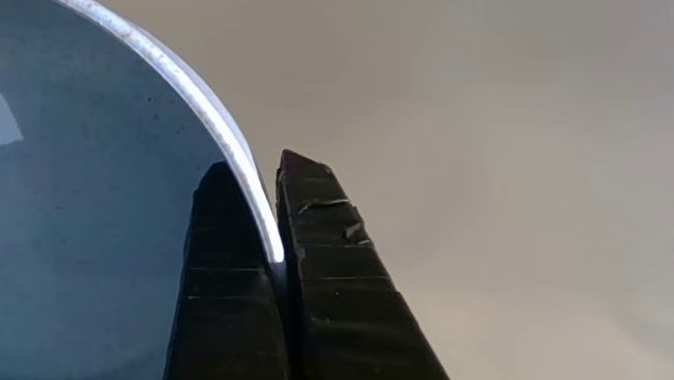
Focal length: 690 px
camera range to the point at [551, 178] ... 9.3in.
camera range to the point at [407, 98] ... 9.4in.
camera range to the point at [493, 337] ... 10.3in.
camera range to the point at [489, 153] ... 9.4in.
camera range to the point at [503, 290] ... 10.0in.
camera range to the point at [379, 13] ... 9.0in.
